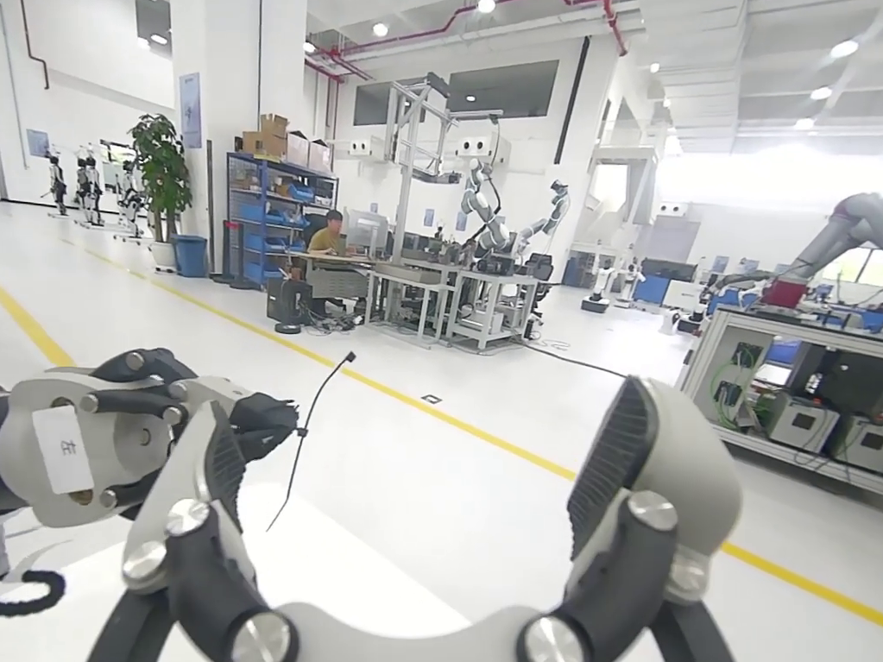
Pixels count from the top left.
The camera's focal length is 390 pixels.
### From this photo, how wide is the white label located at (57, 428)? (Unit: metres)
approx. 0.02 m

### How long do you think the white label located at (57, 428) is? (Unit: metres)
approx. 0.04 m

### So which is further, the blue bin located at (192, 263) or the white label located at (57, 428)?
the blue bin

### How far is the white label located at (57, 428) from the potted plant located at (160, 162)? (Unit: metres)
approx. 5.99 m

